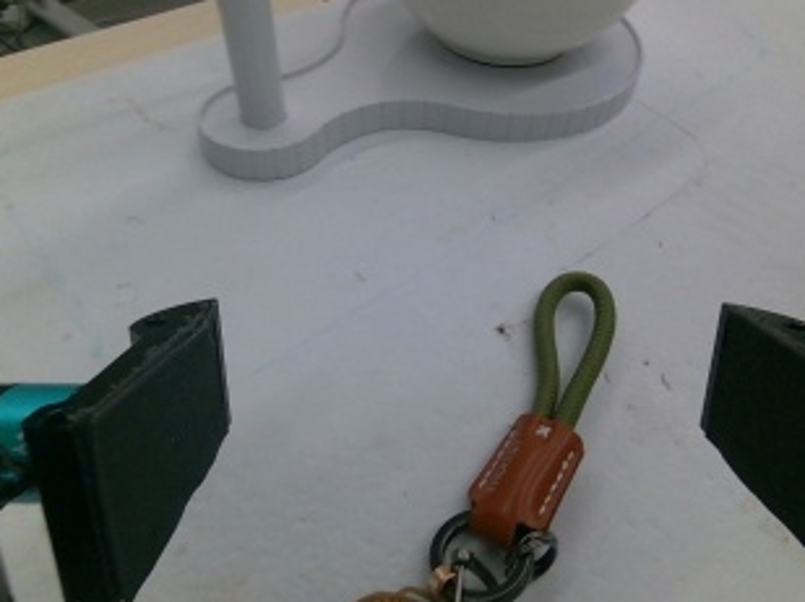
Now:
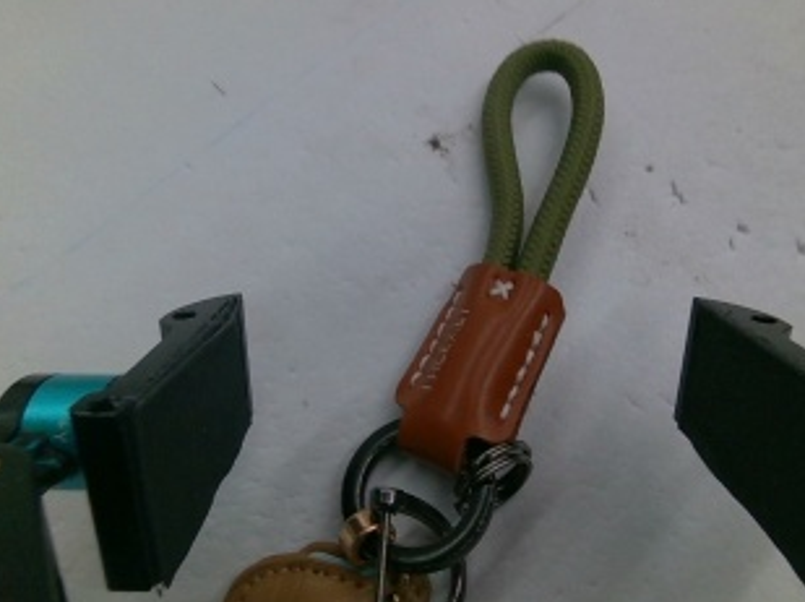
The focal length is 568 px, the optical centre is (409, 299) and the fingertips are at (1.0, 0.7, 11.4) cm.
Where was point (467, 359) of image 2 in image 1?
[519, 473]
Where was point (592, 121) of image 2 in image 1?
[608, 324]
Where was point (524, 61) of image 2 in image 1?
[564, 283]
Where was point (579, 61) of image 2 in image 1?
[600, 287]
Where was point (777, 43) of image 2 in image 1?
[739, 287]
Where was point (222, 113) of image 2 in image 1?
[360, 293]
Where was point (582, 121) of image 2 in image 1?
[602, 323]
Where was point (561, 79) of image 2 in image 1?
[588, 297]
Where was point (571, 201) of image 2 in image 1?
[591, 379]
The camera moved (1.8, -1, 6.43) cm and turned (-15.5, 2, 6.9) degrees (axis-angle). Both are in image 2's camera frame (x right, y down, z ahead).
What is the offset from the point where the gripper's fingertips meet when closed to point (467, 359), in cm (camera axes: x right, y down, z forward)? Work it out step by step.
In image 1: (519, 473)
Lens distortion: small
Corrected for the turn = (519, 473) rotated by (15.5, -2, -6.9) degrees = (505, 302)
Shift in y = 302 - 359 = -57 px
Pixels from centre = 302 - 299 = 3 px
Depth = (focal length × move down - pixels from centre × move ahead) / shift = (568 × (-1) - 3 × 6.43) / (-57) = (-568 - 19.29) / (-57) = -587.29 / (-57) = 10.3 cm
Right of the camera = (x - centre x) × depth / focal length = (467 - 409) × 10.3 / 568 = 1.1 cm
Down from the camera = (y - centre y) × depth / focal length = (359 - 299) × 10.3 / 568 = 1.1 cm
From the fingertips = (right, down, depth) - fingertips = (1.1, 1.1, 10.3) - (1.0, 0.7, 11.4) = (0.1, 0.4, -1.1) cm
If I closed now, would that point be between the fingertips? yes
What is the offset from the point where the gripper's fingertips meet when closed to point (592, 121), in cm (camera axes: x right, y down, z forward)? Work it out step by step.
In image 1: (608, 324)
Lens distortion: small, but there's too little parallax to triangulate reliably
Estimated depth ≈ 13.0 cm
Right of the camera = (x - centre x) × depth / focal length = (592 - 409) × 13.0 / 568 = 4.2 cm
Down from the camera = (y - centre y) × depth / focal length = (121 - 299) × 13.0 / 568 = -4.1 cm
From the fingertips = (right, down, depth) - fingertips = (4.2, -4.1, 13.0) - (1.0, 0.7, 11.4) = (3.2, -4.8, 1.6) cm
If I closed now, would that point be between the fingertips? no
